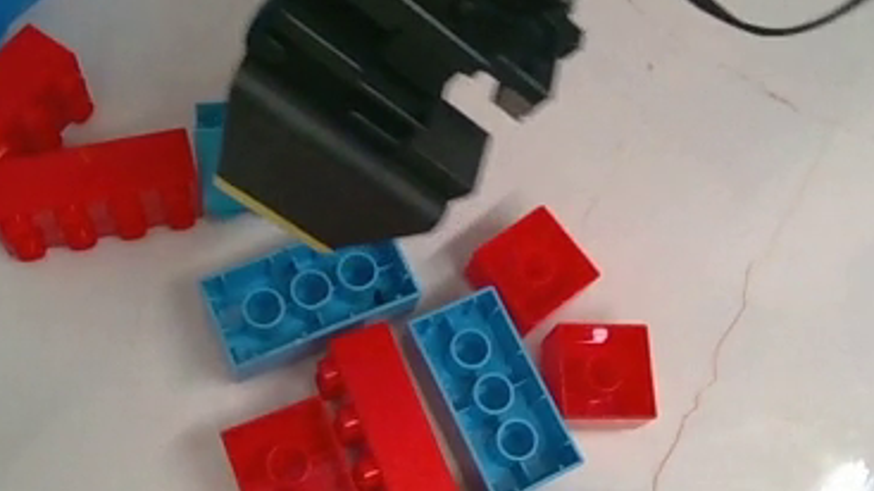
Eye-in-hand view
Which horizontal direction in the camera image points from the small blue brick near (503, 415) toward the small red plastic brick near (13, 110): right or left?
Left

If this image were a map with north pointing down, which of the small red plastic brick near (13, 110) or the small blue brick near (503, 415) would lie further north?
The small blue brick

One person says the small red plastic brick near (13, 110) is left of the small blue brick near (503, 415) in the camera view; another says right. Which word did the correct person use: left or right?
Left

